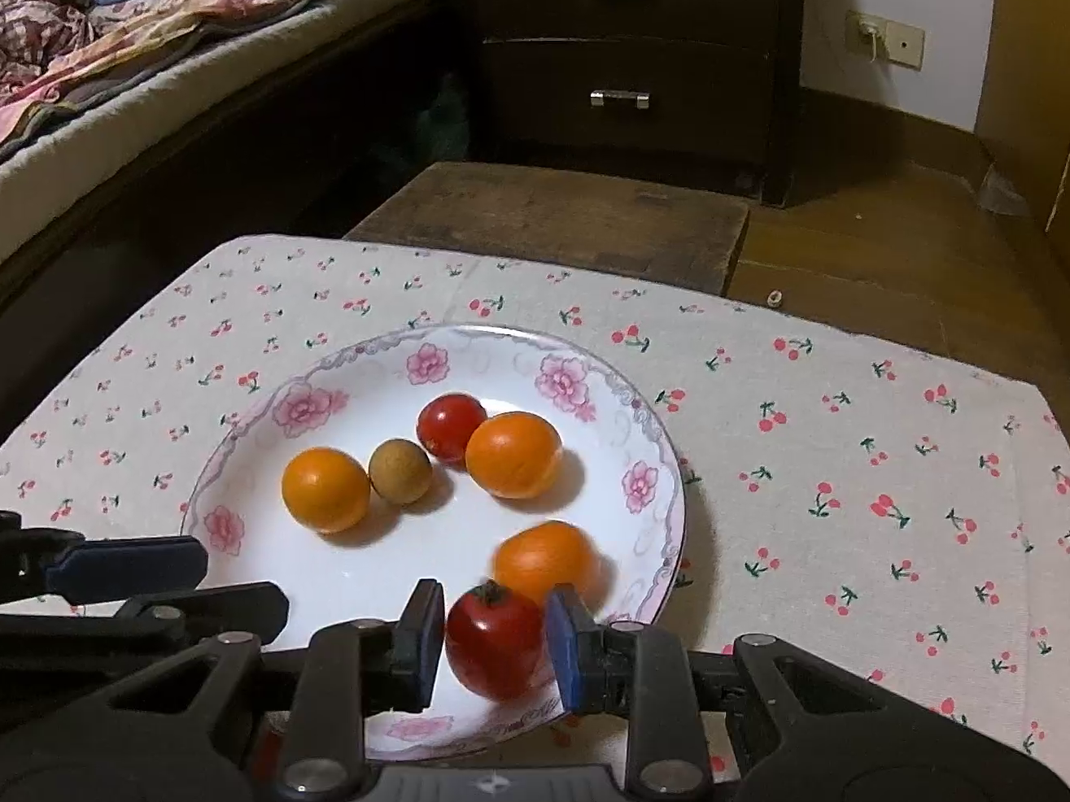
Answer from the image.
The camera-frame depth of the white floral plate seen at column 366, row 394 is twenty-seven centimetres.
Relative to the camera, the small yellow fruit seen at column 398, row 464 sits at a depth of twenty-three centimetres.
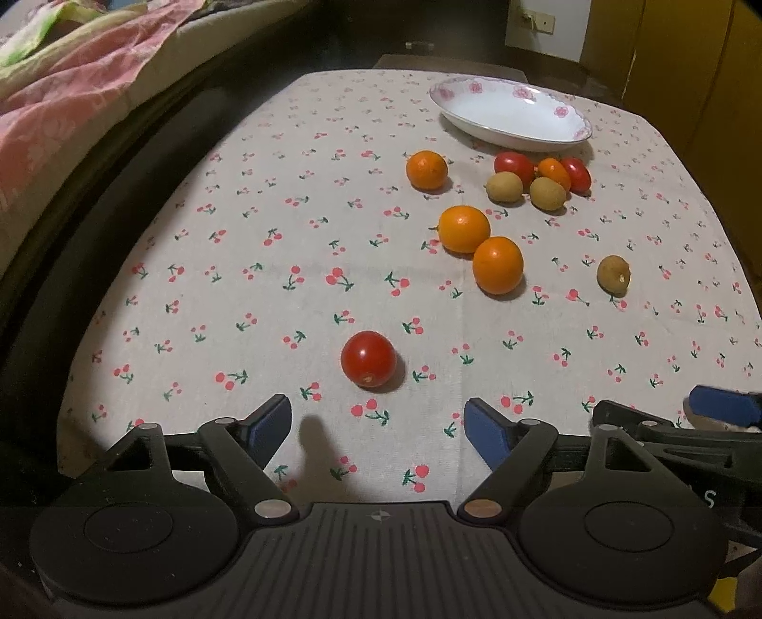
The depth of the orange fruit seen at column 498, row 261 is twenty centimetres.
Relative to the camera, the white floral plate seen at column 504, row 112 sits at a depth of thirty-seven centimetres.
